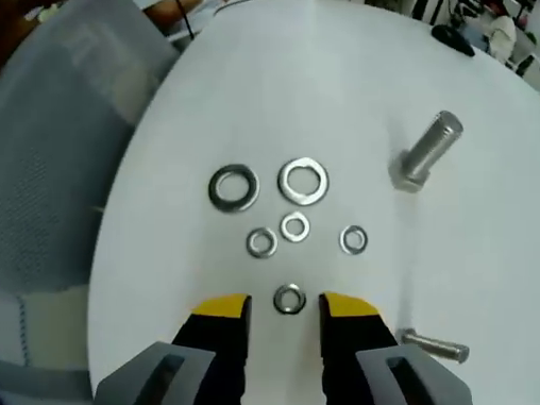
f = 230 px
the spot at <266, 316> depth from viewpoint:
0.122 m
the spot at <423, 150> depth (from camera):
0.114 m
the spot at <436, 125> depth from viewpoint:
0.097 m
